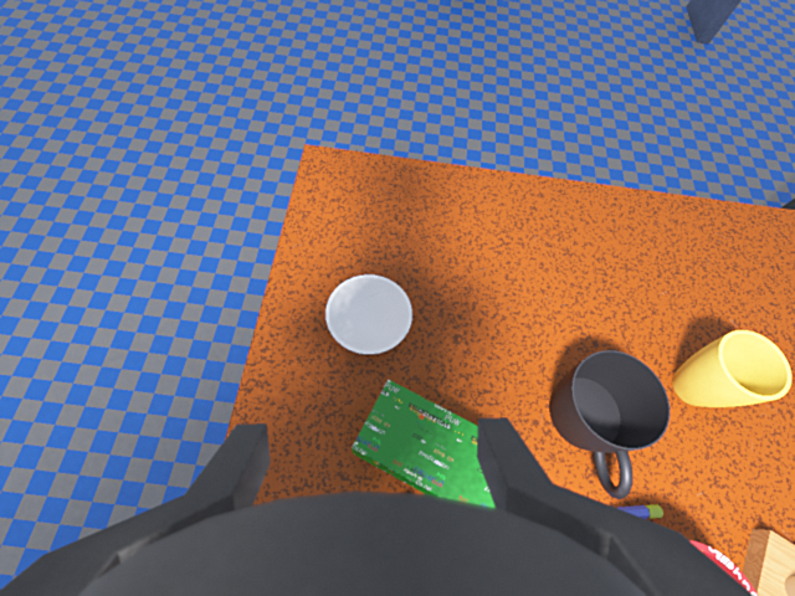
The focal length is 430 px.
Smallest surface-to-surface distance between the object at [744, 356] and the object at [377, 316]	0.27 meters
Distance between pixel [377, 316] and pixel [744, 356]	0.36 meters
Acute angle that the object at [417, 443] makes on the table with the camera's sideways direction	27 degrees
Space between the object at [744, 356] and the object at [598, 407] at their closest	0.05 meters
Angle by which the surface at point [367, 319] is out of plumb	90 degrees
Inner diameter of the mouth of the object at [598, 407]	0.08 meters
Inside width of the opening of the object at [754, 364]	0.06 meters
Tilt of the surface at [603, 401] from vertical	90 degrees
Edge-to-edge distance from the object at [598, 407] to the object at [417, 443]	0.05 meters
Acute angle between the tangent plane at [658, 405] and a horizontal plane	89 degrees
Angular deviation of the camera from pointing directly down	26 degrees
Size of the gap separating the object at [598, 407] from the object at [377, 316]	0.15 meters
